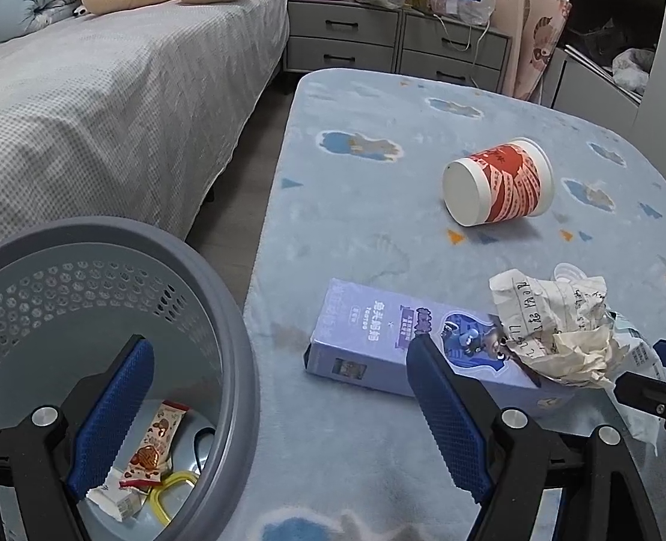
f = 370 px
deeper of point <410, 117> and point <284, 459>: point <410, 117>
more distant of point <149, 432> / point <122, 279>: point <149, 432>
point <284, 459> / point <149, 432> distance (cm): 28
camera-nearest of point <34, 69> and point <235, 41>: point <34, 69>
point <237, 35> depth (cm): 77
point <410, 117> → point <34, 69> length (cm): 57
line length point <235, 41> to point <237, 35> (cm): 3
